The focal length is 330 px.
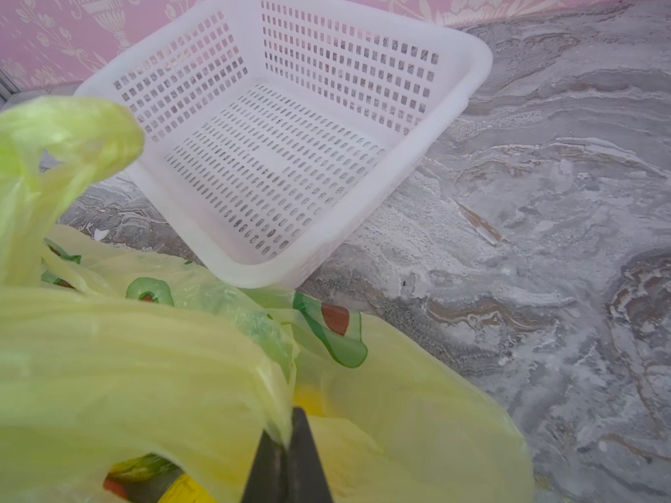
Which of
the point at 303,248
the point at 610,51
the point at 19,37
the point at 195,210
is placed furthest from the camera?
the point at 19,37

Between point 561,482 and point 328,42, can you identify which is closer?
point 561,482

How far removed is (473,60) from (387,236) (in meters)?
0.145

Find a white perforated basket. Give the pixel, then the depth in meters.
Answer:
(476,53), 0.266 meters

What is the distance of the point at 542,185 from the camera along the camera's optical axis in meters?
0.331

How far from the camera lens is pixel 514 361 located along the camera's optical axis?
10.25 inches

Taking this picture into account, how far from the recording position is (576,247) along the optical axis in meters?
0.298

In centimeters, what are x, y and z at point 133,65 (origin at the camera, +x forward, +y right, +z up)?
(35.2, -23.7, 20.5)

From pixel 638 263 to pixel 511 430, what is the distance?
6.26 inches

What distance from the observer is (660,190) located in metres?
0.318

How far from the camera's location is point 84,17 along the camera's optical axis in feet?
1.587

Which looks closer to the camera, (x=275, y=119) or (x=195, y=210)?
(x=195, y=210)

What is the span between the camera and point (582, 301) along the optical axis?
0.277 meters

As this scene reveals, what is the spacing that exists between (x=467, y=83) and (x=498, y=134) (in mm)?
137

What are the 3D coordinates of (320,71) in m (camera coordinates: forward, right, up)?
(0.387, -0.020, 0.199)

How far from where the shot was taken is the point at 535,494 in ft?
0.734

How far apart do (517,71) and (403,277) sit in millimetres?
284

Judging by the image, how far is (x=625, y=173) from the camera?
0.329 meters
